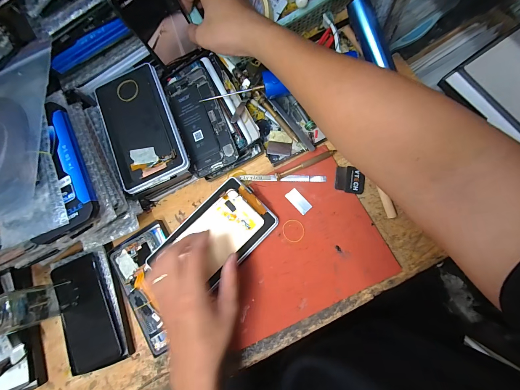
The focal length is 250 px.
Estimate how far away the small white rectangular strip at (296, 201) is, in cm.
36.8
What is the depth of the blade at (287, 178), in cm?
37.6
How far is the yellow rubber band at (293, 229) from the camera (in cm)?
36.2
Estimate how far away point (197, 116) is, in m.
0.381
